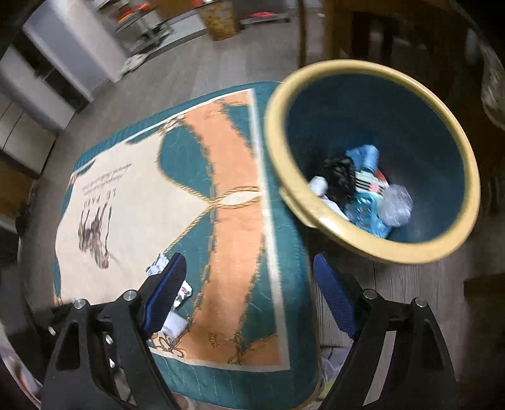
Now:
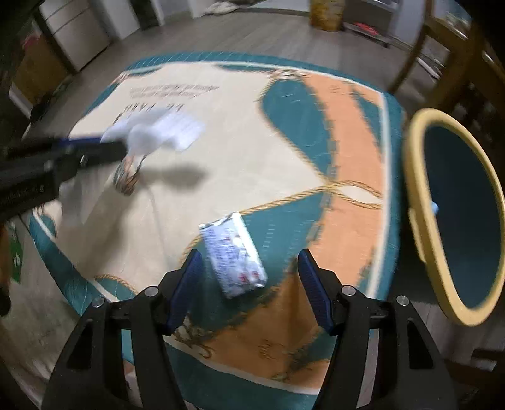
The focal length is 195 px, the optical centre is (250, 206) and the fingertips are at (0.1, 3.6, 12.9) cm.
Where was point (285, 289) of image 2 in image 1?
[207, 292]
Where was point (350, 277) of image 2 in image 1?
[250, 267]
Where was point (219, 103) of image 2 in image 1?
[135, 176]
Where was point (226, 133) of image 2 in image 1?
[144, 198]
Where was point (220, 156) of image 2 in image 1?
[145, 217]
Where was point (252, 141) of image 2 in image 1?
[159, 197]
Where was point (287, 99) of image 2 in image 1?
[174, 147]
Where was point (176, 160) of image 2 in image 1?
[123, 232]
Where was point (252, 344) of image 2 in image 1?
[205, 339]
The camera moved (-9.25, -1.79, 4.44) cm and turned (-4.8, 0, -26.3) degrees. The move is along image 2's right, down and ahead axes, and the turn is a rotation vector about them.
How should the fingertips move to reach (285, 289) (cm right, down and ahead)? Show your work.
In image 1: (207, 292)
Lens distortion: too large to triangulate
Estimated depth ≈ 12.5 cm
Right of the camera ≈ 2.4 cm
Down from the camera ≈ 5.7 cm
Offset = (right, down, depth) - fingertips = (2.4, 5.7, 12.5) - (0.1, 3.6, 12.9) = (2.3, 2.1, -0.4) cm
Would the fingertips close on that exact spot? no
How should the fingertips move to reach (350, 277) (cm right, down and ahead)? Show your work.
In image 1: (250, 267)
Lens distortion: too large to triangulate
Estimated depth ≈ 12.1 cm
Right of the camera ≈ 7.2 cm
Down from the camera ≈ 5.1 cm
Offset = (right, down, depth) - fingertips = (7.2, 5.1, 12.1) - (0.1, 3.6, 12.9) = (7.1, 1.5, -0.8) cm
Would the fingertips close on that exact spot? no
